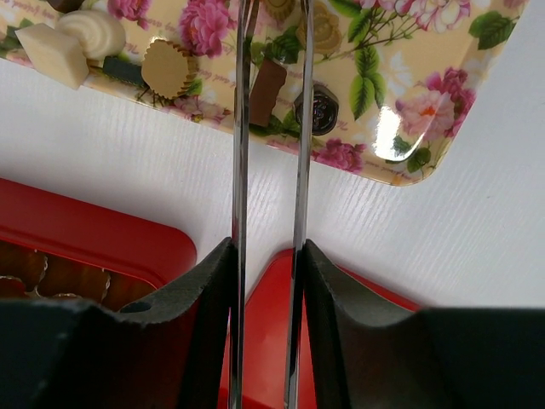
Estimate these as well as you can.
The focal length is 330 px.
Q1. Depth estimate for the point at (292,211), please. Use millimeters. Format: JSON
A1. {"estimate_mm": 234}

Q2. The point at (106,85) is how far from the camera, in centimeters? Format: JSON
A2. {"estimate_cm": 19.5}

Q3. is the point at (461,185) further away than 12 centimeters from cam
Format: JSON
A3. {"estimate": true}

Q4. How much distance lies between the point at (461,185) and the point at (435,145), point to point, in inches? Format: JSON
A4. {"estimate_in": 1.6}

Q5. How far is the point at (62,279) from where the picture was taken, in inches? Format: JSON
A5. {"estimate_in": 8.8}

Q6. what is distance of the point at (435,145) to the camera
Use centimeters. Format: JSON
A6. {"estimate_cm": 19.9}

